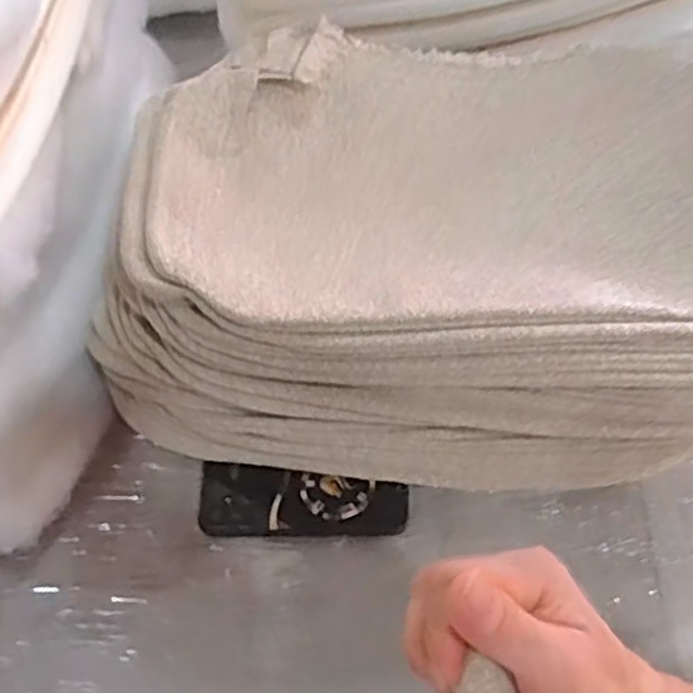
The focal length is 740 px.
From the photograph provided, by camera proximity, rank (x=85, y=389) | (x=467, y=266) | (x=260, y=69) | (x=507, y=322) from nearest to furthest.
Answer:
(x=507, y=322) → (x=467, y=266) → (x=260, y=69) → (x=85, y=389)

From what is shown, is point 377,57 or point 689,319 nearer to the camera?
point 689,319

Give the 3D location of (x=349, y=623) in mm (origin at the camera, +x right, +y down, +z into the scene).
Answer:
(2, 207, 539)

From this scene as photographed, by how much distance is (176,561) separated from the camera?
58.3 centimetres

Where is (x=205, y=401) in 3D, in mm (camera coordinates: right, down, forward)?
(-99, 40, 532)

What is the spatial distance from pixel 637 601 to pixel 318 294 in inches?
12.81

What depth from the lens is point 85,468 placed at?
2.039 ft

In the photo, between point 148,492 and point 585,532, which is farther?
point 148,492

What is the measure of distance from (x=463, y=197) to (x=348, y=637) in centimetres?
33.0

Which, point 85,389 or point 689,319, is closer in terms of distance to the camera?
point 689,319

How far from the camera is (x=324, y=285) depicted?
467mm

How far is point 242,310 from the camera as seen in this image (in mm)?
445

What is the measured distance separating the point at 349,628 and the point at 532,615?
0.889ft

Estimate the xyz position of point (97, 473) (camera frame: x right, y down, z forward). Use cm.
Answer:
(-20.6, 10.7, 62.5)

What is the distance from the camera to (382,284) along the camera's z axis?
46.7cm

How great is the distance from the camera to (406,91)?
581 mm

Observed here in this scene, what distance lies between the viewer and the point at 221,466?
608 millimetres

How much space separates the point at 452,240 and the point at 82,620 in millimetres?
400

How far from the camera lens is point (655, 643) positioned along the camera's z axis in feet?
1.663

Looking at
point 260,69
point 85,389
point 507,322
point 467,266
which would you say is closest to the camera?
point 507,322

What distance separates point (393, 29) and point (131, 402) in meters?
0.388

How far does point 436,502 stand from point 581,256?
0.731 ft

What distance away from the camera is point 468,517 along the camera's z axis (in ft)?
1.888
